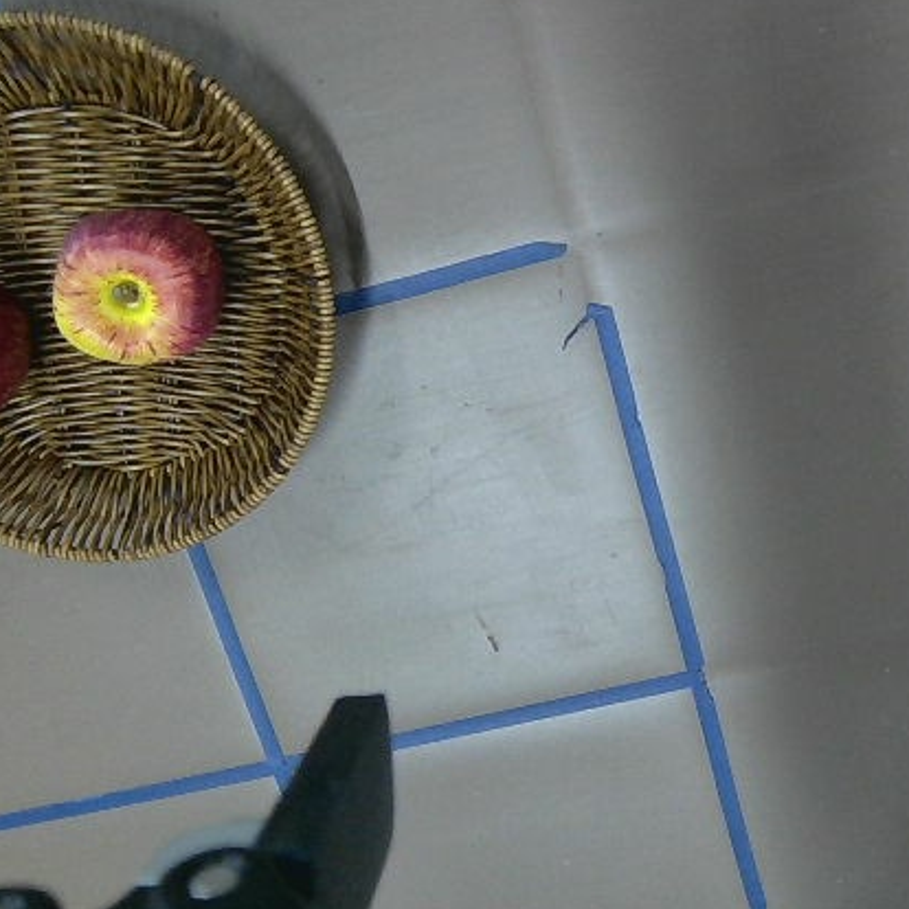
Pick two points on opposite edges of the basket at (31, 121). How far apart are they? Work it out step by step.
Physical span ≈ 24.7 cm
Opposite edges: (111, 27), (111, 558)
Span in pixels = 558 - 27 = 531 px
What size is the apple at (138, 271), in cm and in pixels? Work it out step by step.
Physical span ≈ 6.6 cm
Opposite edges: (138, 209), (138, 363)
Span in pixels = 363 - 209 = 154 px
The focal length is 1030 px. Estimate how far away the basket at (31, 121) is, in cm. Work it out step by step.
Distance = focal length × physical span / span in pixels = 1030 × 24.7 / 531 = 47.9 cm
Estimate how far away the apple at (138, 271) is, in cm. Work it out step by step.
Distance = focal length × physical span / span in pixels = 1030 × 6.6 / 154 = 44.1 cm
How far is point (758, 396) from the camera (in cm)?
50.3
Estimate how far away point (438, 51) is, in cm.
46.7
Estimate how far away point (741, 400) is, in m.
0.505
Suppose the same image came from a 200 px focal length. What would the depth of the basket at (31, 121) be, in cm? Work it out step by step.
Distance = focal length × physical span / span in pixels = 200 × 24.7 / 531 = 9.3 cm
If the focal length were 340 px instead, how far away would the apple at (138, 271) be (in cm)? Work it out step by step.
Distance = focal length × physical span / span in pixels = 340 × 6.6 / 154 = 14.6 cm
